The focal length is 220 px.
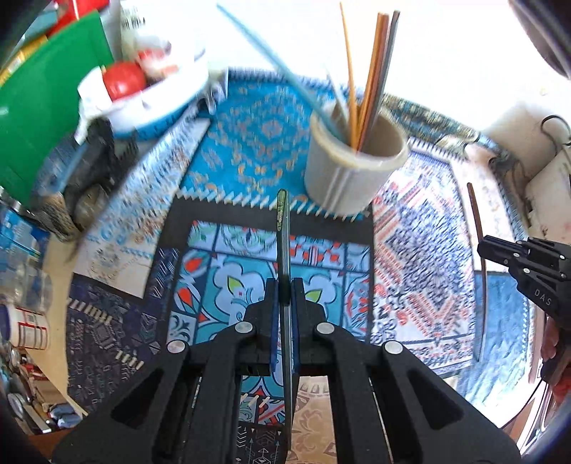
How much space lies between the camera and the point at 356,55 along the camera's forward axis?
24.5 centimetres

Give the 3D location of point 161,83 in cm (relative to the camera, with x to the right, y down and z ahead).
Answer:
(-13.8, -16.2, 17.3)

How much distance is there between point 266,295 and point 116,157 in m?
0.261

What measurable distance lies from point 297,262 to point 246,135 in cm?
18.7

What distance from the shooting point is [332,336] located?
73 mm

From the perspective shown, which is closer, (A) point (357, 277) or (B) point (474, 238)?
(A) point (357, 277)

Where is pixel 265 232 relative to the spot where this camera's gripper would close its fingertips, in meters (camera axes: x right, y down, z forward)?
(-0.021, -0.032, 0.092)

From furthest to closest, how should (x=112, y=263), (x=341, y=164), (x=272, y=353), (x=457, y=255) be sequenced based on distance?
(x=457, y=255) → (x=112, y=263) → (x=341, y=164) → (x=272, y=353)

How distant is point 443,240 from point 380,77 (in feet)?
0.689

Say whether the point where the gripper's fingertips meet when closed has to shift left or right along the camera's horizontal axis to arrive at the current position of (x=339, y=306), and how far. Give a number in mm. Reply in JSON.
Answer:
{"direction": "right", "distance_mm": 52}

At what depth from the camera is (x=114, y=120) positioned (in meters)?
0.180

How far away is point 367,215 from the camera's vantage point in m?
0.240

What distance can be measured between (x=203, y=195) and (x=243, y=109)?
16.6cm

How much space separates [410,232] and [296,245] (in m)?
0.142

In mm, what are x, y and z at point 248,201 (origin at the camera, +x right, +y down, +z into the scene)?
(-41, -30, 236)

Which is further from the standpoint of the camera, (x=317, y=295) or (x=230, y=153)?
(x=230, y=153)

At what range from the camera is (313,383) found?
0.540 ft

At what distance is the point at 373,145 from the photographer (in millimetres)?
197

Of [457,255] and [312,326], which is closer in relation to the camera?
[312,326]

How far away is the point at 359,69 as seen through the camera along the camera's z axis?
10.54 inches

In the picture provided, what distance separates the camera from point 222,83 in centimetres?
29.0

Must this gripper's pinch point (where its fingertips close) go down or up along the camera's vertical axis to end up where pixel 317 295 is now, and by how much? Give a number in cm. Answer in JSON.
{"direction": "down", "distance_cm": 2.8}

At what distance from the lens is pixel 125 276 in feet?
0.627

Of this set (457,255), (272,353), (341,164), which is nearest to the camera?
(272,353)

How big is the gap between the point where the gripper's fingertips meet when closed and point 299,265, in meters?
0.082

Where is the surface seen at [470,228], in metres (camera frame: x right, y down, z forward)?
(0.278, -0.001, 0.244)

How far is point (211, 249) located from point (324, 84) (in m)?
0.294
